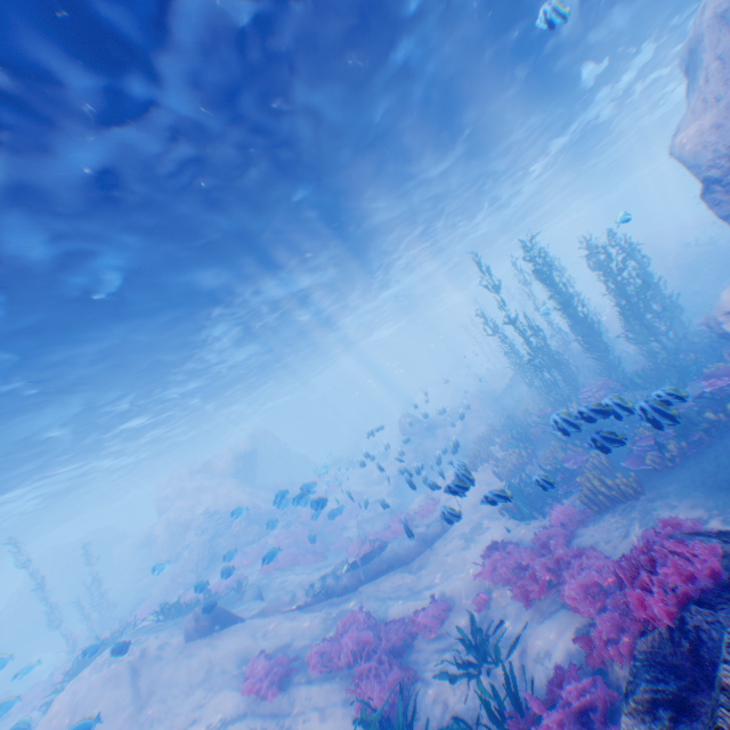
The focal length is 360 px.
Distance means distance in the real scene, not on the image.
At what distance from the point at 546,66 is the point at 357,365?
5965 centimetres

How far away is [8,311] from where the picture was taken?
31.6 ft

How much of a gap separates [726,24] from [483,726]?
16.9 meters

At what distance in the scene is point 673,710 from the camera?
141 inches

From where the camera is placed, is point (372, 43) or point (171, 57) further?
point (372, 43)

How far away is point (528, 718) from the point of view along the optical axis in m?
5.36

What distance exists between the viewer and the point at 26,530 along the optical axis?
118 feet

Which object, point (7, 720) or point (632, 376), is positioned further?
point (7, 720)

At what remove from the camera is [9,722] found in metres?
18.5

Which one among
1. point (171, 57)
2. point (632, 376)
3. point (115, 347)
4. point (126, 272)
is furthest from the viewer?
point (115, 347)

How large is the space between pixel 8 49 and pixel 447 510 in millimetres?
11610

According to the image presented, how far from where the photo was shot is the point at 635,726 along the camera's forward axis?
3.65 m

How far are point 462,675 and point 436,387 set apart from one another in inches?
1557

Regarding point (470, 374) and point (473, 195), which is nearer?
point (473, 195)

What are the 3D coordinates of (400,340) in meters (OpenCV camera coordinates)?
(7.42, -5.06, 75.38)

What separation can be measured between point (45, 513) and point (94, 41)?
138ft

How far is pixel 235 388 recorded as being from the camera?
104ft

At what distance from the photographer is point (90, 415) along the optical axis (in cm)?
1898

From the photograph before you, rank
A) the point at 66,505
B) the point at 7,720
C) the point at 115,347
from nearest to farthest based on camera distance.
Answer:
the point at 115,347, the point at 7,720, the point at 66,505

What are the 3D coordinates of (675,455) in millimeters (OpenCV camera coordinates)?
(7238, 2112, 8500)

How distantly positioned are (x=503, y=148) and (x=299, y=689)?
74.1ft

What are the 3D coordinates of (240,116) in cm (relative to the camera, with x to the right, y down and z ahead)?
(-284, -565, 831)

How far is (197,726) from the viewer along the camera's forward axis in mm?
9195
